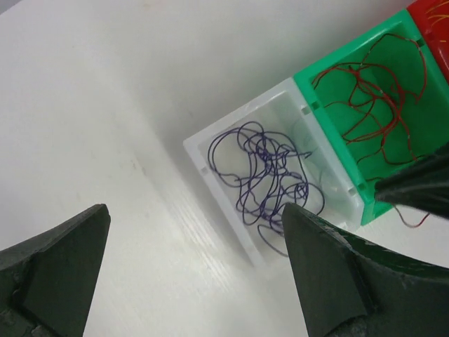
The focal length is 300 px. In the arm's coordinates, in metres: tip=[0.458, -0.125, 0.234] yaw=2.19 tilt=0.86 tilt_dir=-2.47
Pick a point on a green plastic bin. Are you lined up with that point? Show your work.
Green plastic bin: pixel (435, 117)
Spot straight below the gripper: (204, 184)
Offset right in the image ≈ 0.231 m
Offset up in the image ≈ 0.065 m
Image right, in the arm's axes = (cos(yaw), sin(yaw)) = (cos(2.19), sin(2.19)) = (-0.580, 0.814)
Image up, in the arm's axes = (-sin(yaw), cos(yaw)) = (-0.814, -0.580)
Move = offset right × image right + offset up × image up = 0.231 × (-0.580, 0.814) + 0.065 × (-0.814, -0.580) = (-0.187, 0.150) m
Goal = tip + move = (0.458, -0.125) + (-0.187, 0.150) = (0.271, 0.025) m
Distance to move = √((-0.187)² + 0.150²) = 0.240 m
Lined up (within 0.02 m)? 0.240 ≥ 0.02, so no
